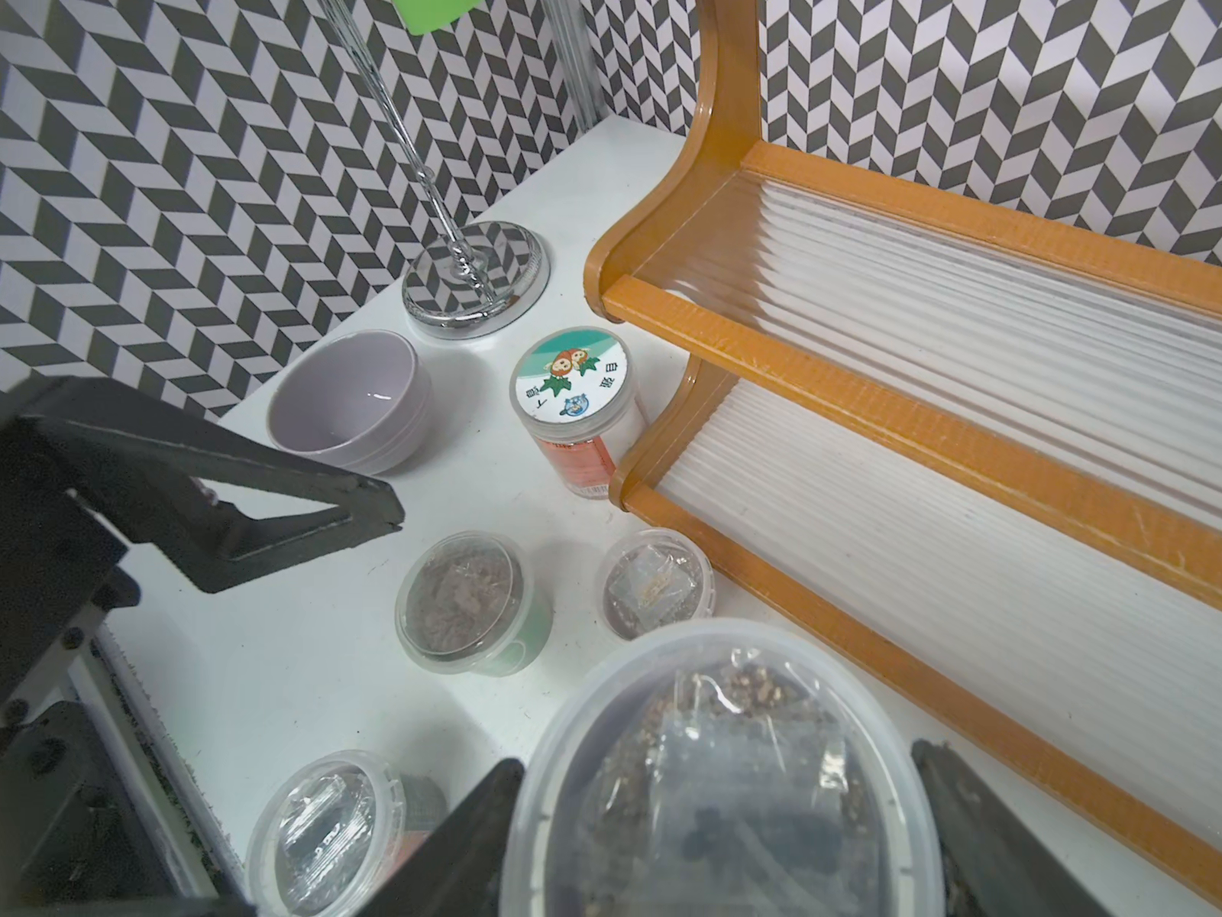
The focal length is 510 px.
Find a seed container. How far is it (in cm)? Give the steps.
Pixel: (724, 779)
Opposite edges: (527, 767), (916, 767)
Size in pixels = 916 - 527 = 389 px
Real size ≈ 6.3 cm
Distance from the camera = focal length × real size / size in pixels = 510 × 6.3 / 389 = 8.3 cm
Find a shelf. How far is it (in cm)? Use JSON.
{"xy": [954, 446], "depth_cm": 19.4}
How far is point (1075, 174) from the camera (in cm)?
41.4
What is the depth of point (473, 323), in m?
0.492
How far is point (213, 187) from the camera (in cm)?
45.5
